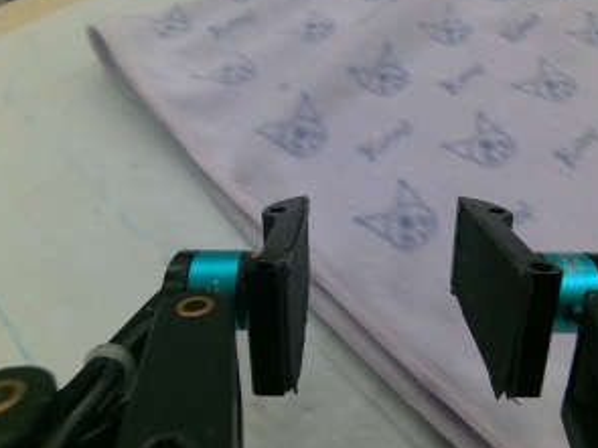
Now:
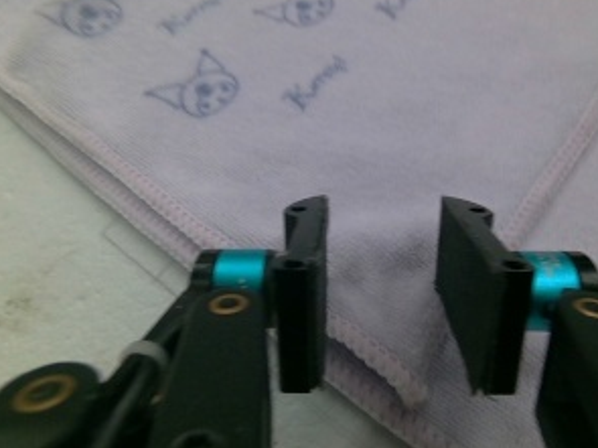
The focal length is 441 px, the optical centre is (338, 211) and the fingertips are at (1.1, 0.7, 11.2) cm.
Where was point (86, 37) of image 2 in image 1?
[299, 157]
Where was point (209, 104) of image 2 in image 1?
[410, 235]
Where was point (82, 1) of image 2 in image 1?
[295, 123]
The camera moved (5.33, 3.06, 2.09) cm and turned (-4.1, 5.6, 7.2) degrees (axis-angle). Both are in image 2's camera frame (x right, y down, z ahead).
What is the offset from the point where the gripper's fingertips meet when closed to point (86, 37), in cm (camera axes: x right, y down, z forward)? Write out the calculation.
Same point in image 1: (299, 157)
Lens distortion: small
Corrected for the turn = (299, 157) rotated by (4.1, -5.6, -7.2) degrees = (246, 132)
Parallax in x = 246 - 86 = 160 px
Pixels from centre = 246 - 338 = -92 px
Depth = (focal length · move right - pixels from centre · move ahead) / parallax = (441 · 5.33 - (-92) · 2.09) / 160 = (2350.53 - (-192.28)) / 160 = 2542.81 / 160 = 15.9 cm
Right of the camera ≈ -9.2 cm
Down from the camera ≈ -6.4 cm
From the fingertips = (right, down, depth) - fingertips = (-9.2, -6.4, 15.9) - (1.1, 0.7, 11.2) = (-10.3, -7.1, 4.7) cm
Between the fingers? no
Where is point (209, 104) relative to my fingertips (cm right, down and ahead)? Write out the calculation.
Same point in image 1: (410, 235)
Lens distortion: small
Corrected for the turn = (410, 235) rotated by (4.1, -5.6, -7.2) degrees = (367, 197)
Parallax in x = 367 - 209 = 158 px
Pixels from centre = 367 - 338 = 29 px
Depth = (focal length · move right - pixels from centre · move ahead) / parallax = (441 · 5.33 - 29 · 2.09) / 158 = (2350.53 - 60.61) / 158 = 2289.92 / 158 = 14.5 cm
Right of the camera = (x - centre x) · depth / focal length = (209 - 338) · 14.5 / 441 = -4.2 cm
Down from the camera = (y - centre y) · depth / focal length = (104 - 211) · 14.5 / 441 = -3.5 cm
From the fingertips = (right, down, depth) - fingertips = (-4.2, -3.5, 14.5) - (1.1, 0.7, 11.2) = (-5.3, -4.2, 3.3) cm
Between the fingers? no
